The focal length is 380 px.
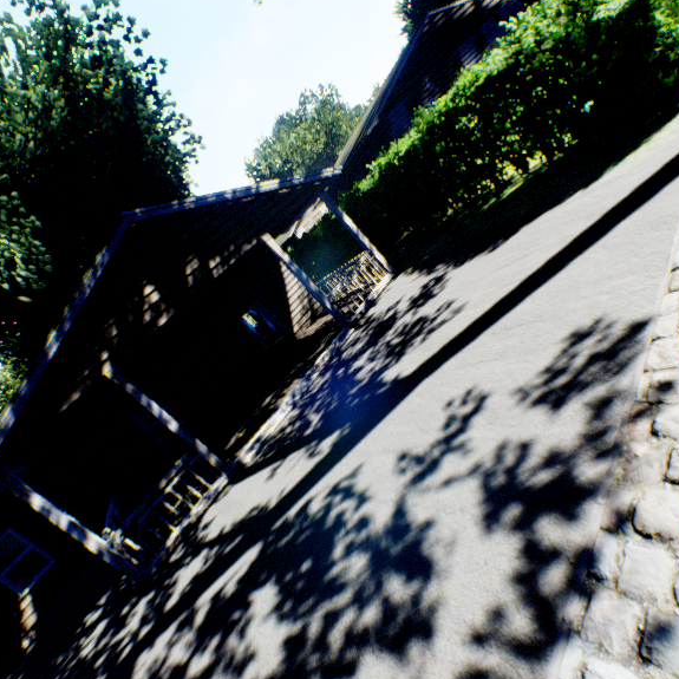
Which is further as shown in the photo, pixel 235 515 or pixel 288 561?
pixel 235 515

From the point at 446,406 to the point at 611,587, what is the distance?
2.66 m

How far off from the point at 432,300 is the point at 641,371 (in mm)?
4983

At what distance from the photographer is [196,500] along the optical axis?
9.19 meters

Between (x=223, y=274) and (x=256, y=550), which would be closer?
(x=256, y=550)

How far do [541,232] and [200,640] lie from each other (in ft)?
26.9

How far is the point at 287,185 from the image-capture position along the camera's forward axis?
1012 centimetres

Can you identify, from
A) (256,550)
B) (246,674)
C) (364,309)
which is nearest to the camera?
(246,674)

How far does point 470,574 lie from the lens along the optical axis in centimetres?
311

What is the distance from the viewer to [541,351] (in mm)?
4458

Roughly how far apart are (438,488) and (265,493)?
4.01 metres

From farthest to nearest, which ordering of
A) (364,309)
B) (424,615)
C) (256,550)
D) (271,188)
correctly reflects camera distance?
(364,309) → (271,188) → (256,550) → (424,615)

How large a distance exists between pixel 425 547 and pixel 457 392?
2.03 m

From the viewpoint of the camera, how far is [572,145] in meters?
7.92

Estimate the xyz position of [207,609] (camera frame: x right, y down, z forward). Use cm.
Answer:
(-188, 382, 548)

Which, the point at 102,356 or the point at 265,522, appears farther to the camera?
the point at 102,356

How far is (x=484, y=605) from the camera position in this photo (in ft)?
9.40

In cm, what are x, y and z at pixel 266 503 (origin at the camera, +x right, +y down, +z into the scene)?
(-127, 282, 664)

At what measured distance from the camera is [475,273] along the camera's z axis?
759cm

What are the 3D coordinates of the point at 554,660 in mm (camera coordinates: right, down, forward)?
(1268, 1892, 2342)

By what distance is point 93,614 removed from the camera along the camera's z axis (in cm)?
871

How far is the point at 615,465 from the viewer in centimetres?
292

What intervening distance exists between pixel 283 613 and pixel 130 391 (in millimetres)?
5755
